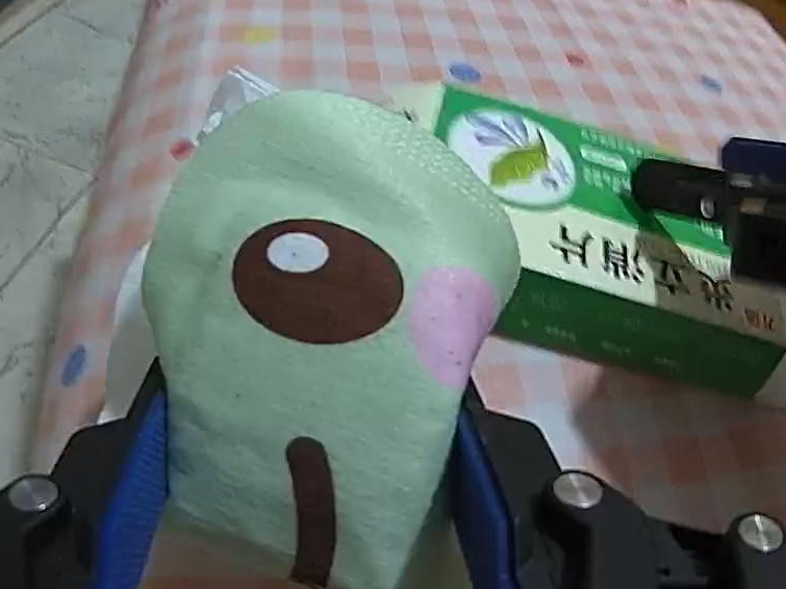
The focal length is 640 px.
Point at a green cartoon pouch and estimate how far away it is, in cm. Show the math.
Location: (327, 328)
Opposite edges: (150, 324), (469, 374)
Span in pixels = √((469 − 150)² + (374 − 324)²) = 323 px
Physical span ≈ 5.5 cm
Distance = focal length × physical span ÷ span in pixels = 640 × 5.5 ÷ 323 = 10.9 cm
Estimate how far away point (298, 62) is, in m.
0.28
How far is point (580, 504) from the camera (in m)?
0.07
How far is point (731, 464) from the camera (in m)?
0.16
